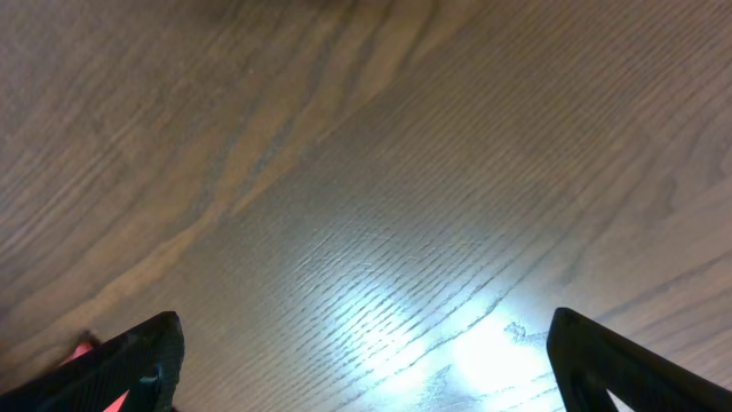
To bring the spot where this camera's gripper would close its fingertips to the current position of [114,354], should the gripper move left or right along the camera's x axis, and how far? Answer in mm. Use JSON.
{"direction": "left", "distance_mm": 48}

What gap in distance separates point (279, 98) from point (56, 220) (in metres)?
0.18

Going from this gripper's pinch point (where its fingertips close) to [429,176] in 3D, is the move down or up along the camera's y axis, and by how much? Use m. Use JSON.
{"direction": "up", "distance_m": 0.053}

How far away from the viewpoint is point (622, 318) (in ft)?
0.85

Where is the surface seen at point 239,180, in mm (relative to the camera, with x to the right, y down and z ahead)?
(-82, -16, 247)

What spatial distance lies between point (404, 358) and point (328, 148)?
0.528ft

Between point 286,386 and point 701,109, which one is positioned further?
point 286,386

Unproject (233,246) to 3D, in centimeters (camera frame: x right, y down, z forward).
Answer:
(-8.9, 2.9, 25.7)

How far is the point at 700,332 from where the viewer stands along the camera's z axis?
0.847 ft

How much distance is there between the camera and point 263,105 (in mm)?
237

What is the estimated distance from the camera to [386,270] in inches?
10.11

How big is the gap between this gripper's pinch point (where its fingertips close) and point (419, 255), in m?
0.16

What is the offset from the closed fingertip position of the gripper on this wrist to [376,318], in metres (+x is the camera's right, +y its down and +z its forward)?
(0.010, 0.047, 0.170)

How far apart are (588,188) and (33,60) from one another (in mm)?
367

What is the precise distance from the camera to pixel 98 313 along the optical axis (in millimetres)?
272

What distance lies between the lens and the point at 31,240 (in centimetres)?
26.2

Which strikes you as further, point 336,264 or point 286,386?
point 286,386

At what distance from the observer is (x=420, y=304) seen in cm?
26.1

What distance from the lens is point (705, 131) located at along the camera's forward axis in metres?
0.23

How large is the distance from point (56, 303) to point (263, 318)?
0.510 feet

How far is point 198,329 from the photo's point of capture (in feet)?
0.89

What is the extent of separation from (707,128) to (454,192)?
16.1 cm

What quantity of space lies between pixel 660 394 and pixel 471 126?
0.631 feet

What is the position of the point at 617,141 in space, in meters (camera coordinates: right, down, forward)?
(0.161, -0.040, 0.233)
